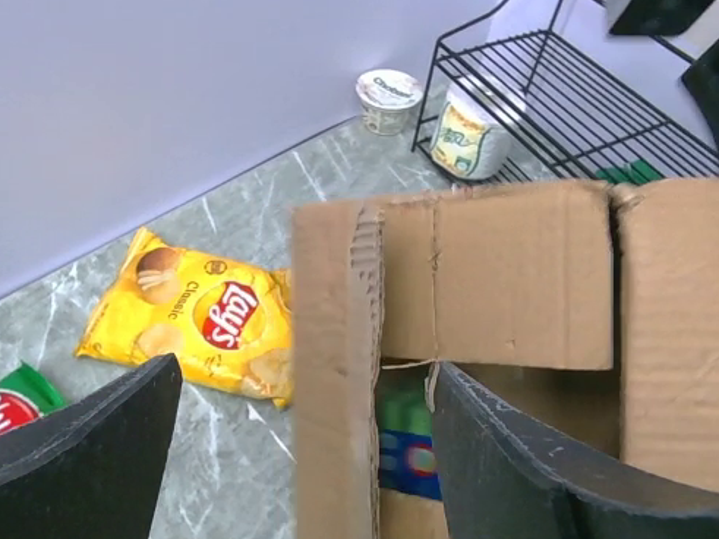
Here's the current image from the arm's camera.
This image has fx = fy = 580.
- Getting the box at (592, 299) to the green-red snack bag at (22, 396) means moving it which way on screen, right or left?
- left
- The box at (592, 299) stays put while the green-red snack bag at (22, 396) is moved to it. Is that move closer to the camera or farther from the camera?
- closer
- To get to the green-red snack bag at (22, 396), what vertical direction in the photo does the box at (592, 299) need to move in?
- down
